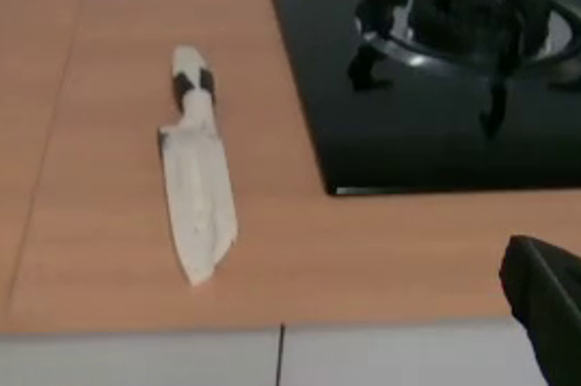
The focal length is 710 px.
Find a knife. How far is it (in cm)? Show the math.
Position in the image: (191, 145)
Edges: (166, 168), (225, 158)
Apparent size = √((225 − 166)² + (168 − 158)²) = 60 px
True size ≈ 3.9 cm
Distance from the camera = focal length × true size / apparent size = 710 × 3.9 / 60 = 46.1 cm
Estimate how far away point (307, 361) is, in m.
0.475
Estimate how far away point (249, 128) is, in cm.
50.0
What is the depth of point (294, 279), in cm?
40.2
